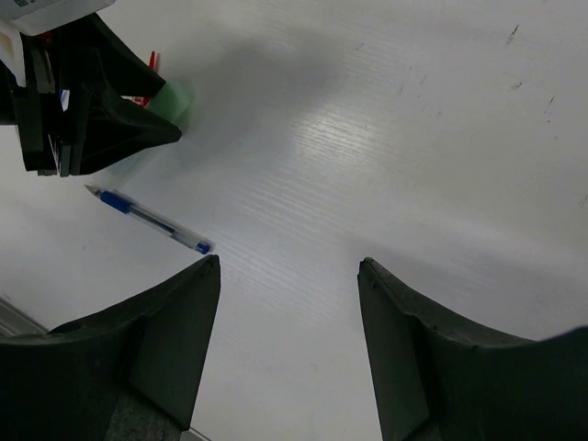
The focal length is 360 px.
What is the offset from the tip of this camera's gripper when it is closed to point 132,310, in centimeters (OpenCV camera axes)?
(-3.6, 0.4, -6.1)

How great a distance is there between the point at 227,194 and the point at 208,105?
0.07 metres

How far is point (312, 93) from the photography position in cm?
24.4

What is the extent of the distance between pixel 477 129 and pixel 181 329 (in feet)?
0.64

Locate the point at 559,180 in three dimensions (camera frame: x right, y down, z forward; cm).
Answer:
(14.5, -2.1, 20.2)

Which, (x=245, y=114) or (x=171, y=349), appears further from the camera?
(x=245, y=114)

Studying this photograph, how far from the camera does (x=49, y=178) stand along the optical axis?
13.52 inches

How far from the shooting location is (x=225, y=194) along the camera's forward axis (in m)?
0.28

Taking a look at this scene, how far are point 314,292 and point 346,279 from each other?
0.087 feet

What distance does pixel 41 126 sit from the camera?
7.18 inches

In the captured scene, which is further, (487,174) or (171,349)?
(487,174)

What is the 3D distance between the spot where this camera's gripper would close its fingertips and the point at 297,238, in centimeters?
11.3

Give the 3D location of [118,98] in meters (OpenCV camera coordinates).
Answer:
(-0.103, -0.067, 0.200)

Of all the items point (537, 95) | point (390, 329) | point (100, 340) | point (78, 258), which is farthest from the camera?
point (78, 258)

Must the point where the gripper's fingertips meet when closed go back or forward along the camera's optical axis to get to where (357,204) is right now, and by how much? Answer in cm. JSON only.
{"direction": "forward", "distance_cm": 9.4}

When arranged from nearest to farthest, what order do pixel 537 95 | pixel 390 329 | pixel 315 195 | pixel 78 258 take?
pixel 390 329, pixel 537 95, pixel 315 195, pixel 78 258

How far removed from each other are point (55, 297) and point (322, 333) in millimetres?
284

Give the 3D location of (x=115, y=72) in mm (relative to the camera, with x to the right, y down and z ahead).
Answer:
(-125, -98, 240)

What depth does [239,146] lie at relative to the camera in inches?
10.58

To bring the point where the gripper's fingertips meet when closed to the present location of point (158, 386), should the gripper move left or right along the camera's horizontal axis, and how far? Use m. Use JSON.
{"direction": "left", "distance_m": 0.029}

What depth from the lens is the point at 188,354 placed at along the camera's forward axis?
0.359 ft

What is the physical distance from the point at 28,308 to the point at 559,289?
481 mm

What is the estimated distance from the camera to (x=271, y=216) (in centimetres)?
26.7

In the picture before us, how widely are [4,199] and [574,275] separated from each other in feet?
1.64

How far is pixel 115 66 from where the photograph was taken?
234 millimetres

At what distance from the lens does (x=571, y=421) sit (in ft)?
0.12

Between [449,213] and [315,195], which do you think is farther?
[315,195]
